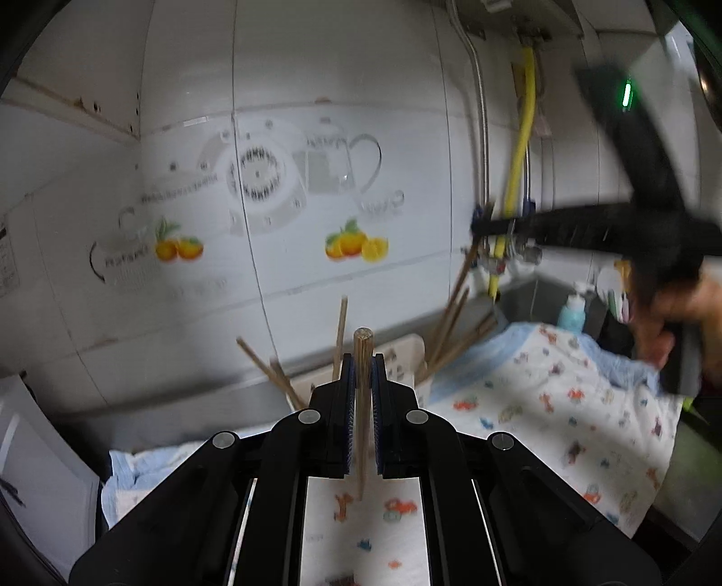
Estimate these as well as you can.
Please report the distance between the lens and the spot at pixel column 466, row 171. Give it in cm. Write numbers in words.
Forty-three centimetres

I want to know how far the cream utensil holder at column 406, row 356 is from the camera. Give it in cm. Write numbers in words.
Thirty-nine centimetres

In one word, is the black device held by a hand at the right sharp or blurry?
Blurry

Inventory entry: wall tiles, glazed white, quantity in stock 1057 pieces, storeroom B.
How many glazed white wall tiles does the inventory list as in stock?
The inventory lists 1057 pieces in stock.

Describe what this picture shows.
A black gripper holds a thin wooden stick in front of a pale container with more sticks, on a surface covered by a patterned cloth beside a tiled wall decorated with fruit and teapots.

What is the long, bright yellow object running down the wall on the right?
A yellow pipe or hose

